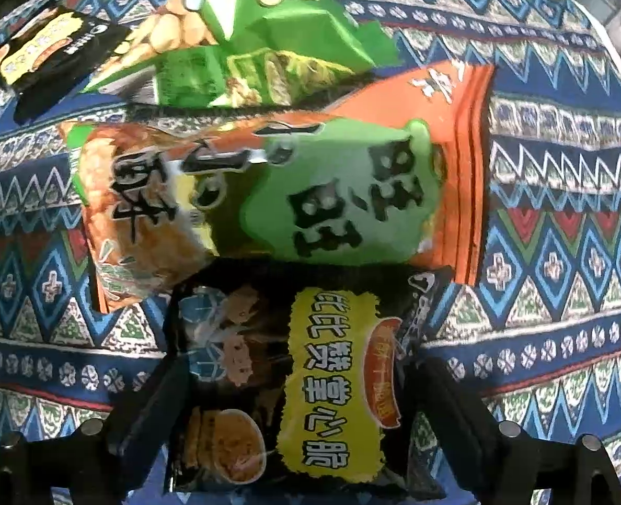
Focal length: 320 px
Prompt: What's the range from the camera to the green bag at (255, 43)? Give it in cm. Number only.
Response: 10.5

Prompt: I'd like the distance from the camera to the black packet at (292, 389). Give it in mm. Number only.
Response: 83

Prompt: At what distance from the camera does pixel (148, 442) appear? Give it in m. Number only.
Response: 0.067

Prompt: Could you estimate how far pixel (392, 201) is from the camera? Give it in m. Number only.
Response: 0.087

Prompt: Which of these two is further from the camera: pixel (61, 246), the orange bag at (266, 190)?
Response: pixel (61, 246)

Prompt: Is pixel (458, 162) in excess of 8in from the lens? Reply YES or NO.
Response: NO

